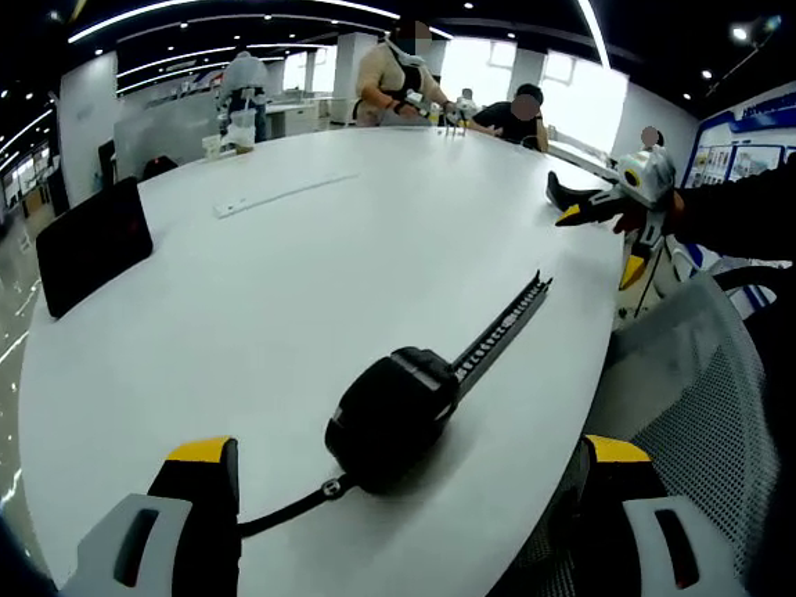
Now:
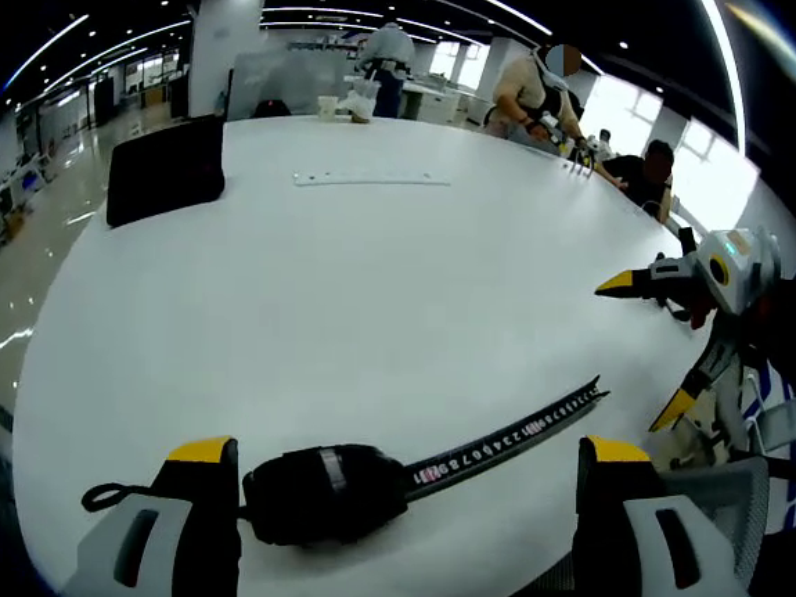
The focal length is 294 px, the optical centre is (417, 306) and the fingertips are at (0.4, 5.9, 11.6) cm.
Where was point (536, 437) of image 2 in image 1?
[514, 326]
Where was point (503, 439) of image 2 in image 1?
[492, 335]
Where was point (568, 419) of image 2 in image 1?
[531, 306]
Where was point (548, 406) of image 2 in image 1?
[511, 303]
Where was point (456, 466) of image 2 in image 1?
[469, 366]
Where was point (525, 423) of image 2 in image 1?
[501, 319]
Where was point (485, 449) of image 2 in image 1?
[483, 347]
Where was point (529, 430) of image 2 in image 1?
[507, 322]
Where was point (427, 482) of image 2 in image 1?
[457, 385]
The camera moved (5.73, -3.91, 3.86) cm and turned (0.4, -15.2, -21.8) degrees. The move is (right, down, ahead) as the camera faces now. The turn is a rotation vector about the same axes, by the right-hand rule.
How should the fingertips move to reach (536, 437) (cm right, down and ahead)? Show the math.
Same point in image 1: (514, 326)
Lens distortion: too large to triangulate
Depth by eye ≈ 22.0 cm
Right of the camera ≈ 10.3 cm
Down from the camera ≈ 11.2 cm
Offset = (right, down, depth) - fingertips = (10.3, 11.2, 22.0) - (0.4, 5.9, 11.6) = (9.9, 5.3, 10.4) cm
Between the fingers? no
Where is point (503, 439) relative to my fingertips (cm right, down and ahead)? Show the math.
Same point in image 1: (492, 335)
Lens distortion: too large to triangulate
Depth by eye ≈ 21.3 cm
Right of the camera ≈ 7.0 cm
Down from the camera ≈ 10.8 cm
Offset = (right, down, depth) - fingertips = (7.0, 10.8, 21.3) - (0.4, 5.9, 11.6) = (6.6, 4.9, 9.7) cm
Between the fingers? no
